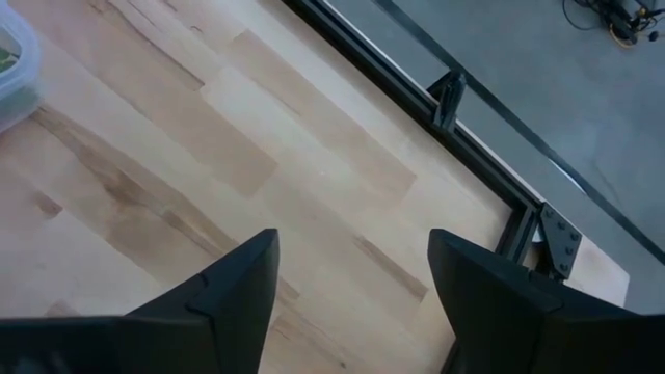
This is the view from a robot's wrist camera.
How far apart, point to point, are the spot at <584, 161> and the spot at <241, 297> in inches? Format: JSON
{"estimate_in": 90.1}
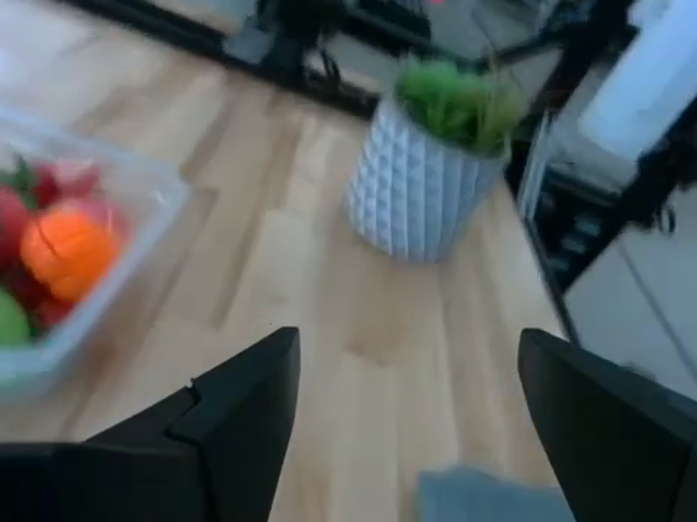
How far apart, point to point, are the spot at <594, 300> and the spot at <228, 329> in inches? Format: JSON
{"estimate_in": 68.5}
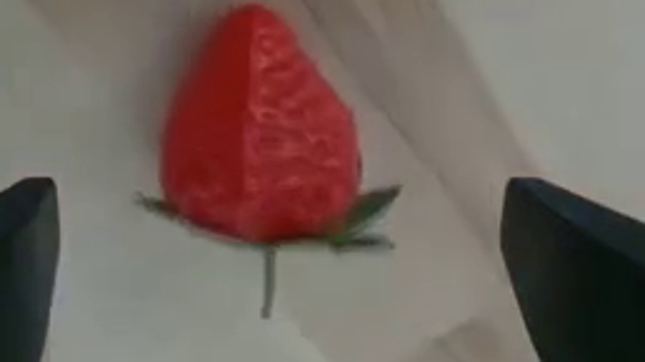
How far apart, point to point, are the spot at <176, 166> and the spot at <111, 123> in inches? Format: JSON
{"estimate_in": 0.6}
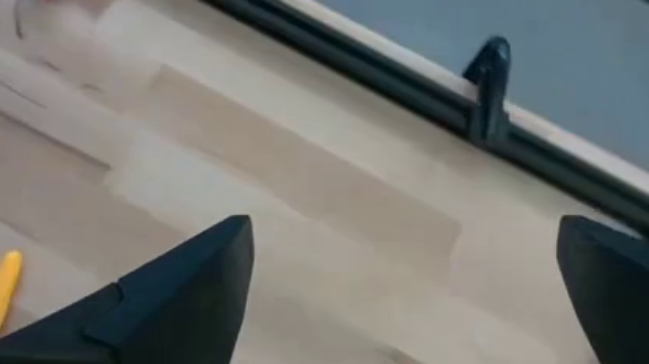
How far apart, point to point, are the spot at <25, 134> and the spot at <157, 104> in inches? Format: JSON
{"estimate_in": 3.1}
